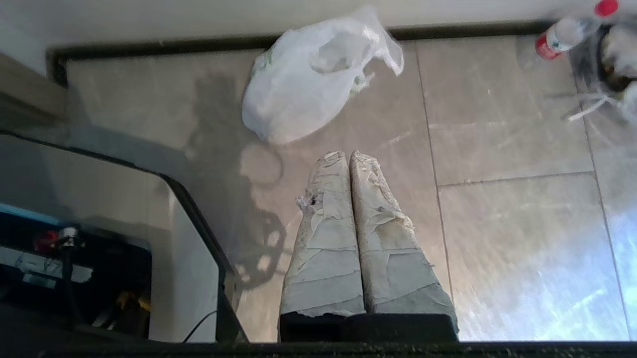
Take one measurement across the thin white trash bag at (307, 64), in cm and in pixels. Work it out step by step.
Actual size ~ 15.2 cm
Edge pixels: (286, 32), (339, 111)
Apparent size = sqrt((339 - 286)**2 + (111 - 32)**2) = 95 px
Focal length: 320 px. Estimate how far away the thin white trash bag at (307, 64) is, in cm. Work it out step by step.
Distance from the camera = focal length * actual size / apparent size = 320 * 15.2 / 95 = 51.2 cm
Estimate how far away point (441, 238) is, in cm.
73.3
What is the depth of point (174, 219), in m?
0.451
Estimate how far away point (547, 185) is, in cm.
77.2
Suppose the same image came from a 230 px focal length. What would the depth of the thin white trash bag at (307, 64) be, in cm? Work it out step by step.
Distance from the camera = focal length * actual size / apparent size = 230 * 15.2 / 95 = 36.8 cm
